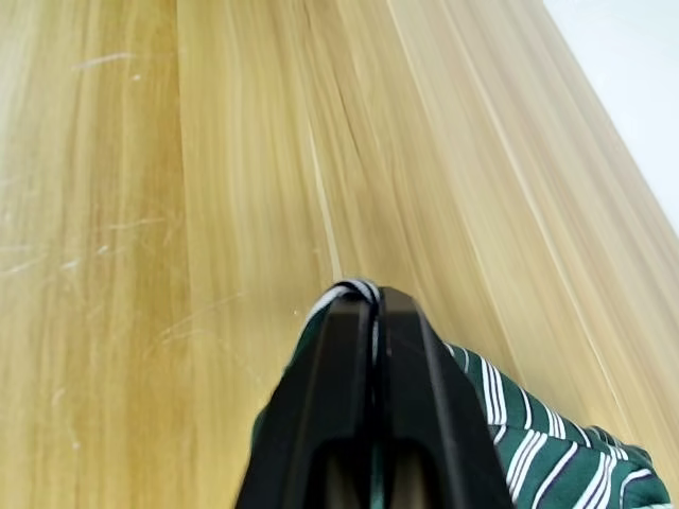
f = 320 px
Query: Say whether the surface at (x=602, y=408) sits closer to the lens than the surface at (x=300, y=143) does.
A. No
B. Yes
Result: A
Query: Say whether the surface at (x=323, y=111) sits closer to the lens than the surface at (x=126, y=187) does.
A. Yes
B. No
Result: B
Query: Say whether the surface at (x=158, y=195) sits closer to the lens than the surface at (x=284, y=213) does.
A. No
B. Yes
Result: B
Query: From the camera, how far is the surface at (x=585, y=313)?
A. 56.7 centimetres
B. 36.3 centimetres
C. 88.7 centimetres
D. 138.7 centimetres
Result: B
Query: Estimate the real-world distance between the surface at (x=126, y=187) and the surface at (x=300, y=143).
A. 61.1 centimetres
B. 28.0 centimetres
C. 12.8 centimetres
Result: C
